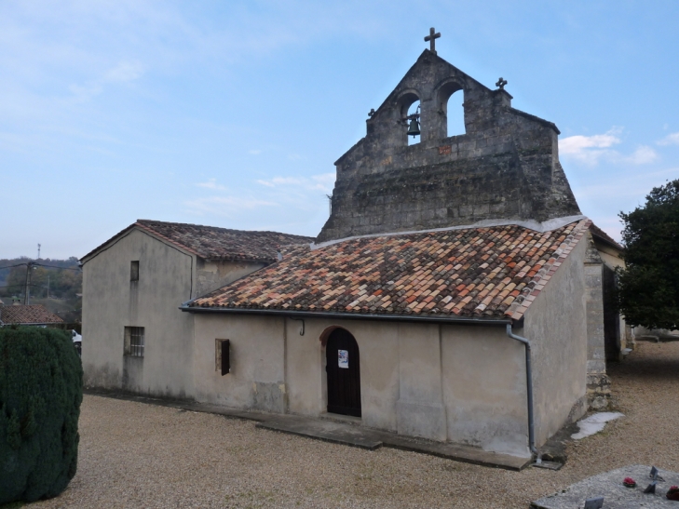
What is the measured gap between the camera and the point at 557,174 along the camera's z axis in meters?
11.1

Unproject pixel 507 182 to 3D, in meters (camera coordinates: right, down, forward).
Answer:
(3.93, -1.68, 11.43)

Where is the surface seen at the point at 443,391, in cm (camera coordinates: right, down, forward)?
(187, 245, 875)

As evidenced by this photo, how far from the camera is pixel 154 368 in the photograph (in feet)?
44.0

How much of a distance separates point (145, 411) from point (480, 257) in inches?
338

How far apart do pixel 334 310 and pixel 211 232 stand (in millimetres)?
7430

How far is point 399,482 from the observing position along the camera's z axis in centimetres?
705

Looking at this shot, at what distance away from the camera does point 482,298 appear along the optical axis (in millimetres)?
8427

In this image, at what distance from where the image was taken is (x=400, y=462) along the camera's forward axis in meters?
7.84

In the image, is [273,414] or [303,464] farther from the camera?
[273,414]

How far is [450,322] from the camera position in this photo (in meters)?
8.29

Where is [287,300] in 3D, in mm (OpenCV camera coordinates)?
(-1148, 1005, 10751)

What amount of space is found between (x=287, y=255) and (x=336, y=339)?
4.60m

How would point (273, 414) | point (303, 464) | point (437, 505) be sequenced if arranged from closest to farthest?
point (437, 505) → point (303, 464) → point (273, 414)

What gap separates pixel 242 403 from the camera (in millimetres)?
11534

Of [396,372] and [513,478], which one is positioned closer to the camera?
[513,478]

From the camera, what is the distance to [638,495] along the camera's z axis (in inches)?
241

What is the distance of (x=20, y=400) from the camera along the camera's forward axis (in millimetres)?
5957

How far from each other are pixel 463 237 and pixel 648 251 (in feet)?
21.5

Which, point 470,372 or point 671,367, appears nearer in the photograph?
point 470,372

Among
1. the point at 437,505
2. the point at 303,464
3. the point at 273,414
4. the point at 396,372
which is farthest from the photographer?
the point at 273,414

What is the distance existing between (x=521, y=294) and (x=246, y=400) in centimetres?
677

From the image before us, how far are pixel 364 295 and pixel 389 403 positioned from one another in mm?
2144
